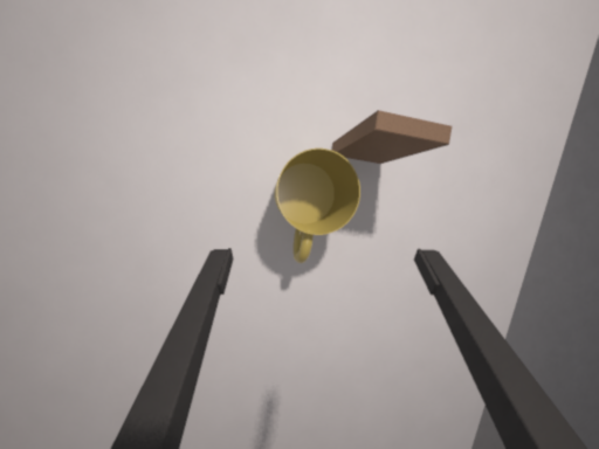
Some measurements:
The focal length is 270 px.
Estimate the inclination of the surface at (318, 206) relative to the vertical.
around 90 degrees
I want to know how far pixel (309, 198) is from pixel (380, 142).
around 94 millimetres
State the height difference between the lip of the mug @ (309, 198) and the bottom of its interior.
around 58 millimetres
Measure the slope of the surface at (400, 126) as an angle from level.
around 1 degree
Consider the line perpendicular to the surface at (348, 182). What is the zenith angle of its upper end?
around 87 degrees
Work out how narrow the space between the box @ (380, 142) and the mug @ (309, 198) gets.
around 15 millimetres
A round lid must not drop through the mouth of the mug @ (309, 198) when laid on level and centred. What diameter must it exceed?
around 68 millimetres
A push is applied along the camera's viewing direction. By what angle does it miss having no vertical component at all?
around 79 degrees
